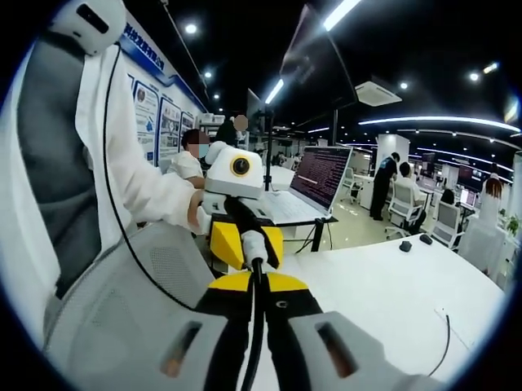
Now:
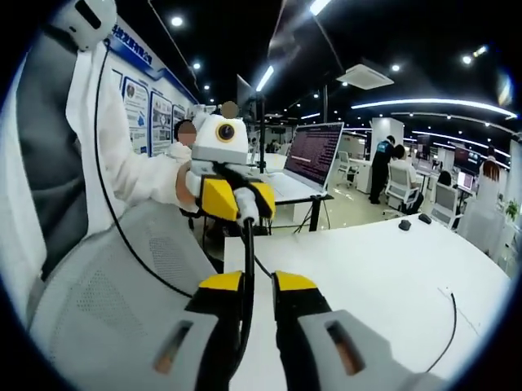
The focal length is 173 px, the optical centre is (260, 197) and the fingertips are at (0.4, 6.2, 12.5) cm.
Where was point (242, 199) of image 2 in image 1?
[250, 242]
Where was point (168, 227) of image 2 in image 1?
[175, 241]
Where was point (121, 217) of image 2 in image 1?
[130, 231]
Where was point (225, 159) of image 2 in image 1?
[238, 193]
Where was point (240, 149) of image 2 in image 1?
[253, 184]
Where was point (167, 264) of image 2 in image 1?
[174, 279]
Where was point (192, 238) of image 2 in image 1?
[197, 252]
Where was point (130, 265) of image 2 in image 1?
[141, 282]
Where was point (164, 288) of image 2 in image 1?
[171, 303]
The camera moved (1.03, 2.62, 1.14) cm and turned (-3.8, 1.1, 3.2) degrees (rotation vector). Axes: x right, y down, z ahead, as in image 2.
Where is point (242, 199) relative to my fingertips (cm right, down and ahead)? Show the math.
Same point in image 1: (250, 242)
Lens distortion: small
With the camera's turn undone = (250, 242) rotated by (3.8, -1.1, -3.2) degrees = (249, 231)
Shift in y = 231 − 199 = 32 px
Pixels from centre = 231 − 197 = 34 px
Depth = (focal length × move down − pixels from centre × move ahead) / shift = (173 × 2.62 − 34 × 1.14) / 32 = (453.26 − 38.76) / 32 = 414.5 / 32 = 13.0 cm
Right of the camera = (x − centre x) × depth / focal length = (242 − 260) × 13.0 / 173 = -1.4 cm
Down from the camera = (y − centre y) × depth / focal length = (199 − 197) × 13.0 / 173 = 0.2 cm
From the fingertips = (right, down, depth) − fingertips = (-1.4, 0.2, 13.0) − (0.4, 6.2, 12.5) = (-1.8, -6.0, 0.5) cm
Between the fingers? no
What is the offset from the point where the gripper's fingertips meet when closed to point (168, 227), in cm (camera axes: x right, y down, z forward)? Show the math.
Same point in image 1: (175, 241)
Lens distortion: too large to triangulate
Estimated depth ≈ 27.2 cm
Right of the camera ≈ -16.4 cm
Down from the camera ≈ 5.4 cm
From the fingertips = (right, down, depth) − fingertips = (-16.4, 5.4, 27.2) − (0.4, 6.2, 12.5) = (-16.8, -0.8, 14.7) cm
Between the fingers? no
